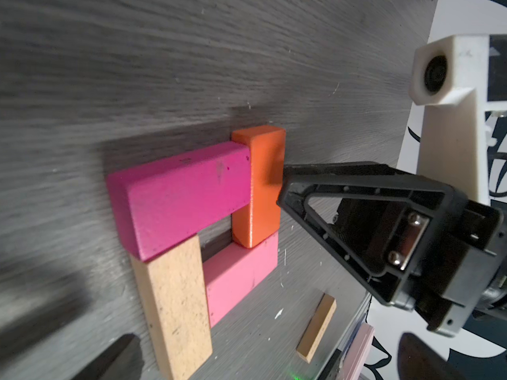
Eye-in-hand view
From where the picture was taken, the magenta block at <183, 198> is about 10.3 cm away.
The estimated length of the light pink block at <237, 284> is 5.7 cm.
The z-distance from the camera to the light pink block at <237, 284> is 15.1 cm.
Along the camera's viewing axis, the tan block at <178, 309> is 11.9 cm out.
From the light pink block at <237, 284> to the magenta block at <183, 198> it is 6.8 cm.
